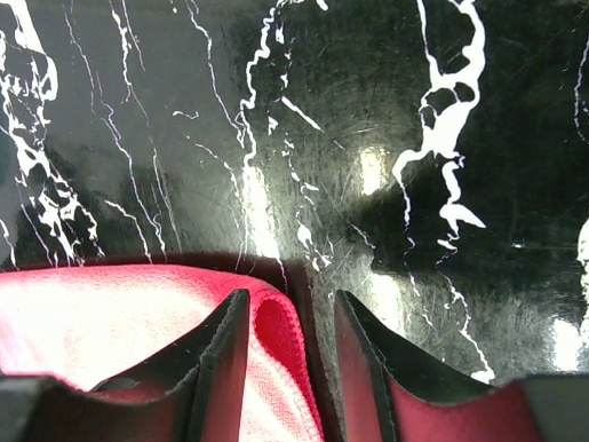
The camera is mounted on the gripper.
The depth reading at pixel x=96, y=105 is 205 millimeters.
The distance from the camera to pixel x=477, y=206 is 135 millimeters.
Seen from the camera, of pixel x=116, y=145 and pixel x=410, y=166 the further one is pixel x=116, y=145.
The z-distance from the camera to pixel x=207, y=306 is 192 millimeters.
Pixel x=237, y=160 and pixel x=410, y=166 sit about 68 millimeters from each other.
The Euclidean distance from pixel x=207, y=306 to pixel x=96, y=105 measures 104 millimeters.
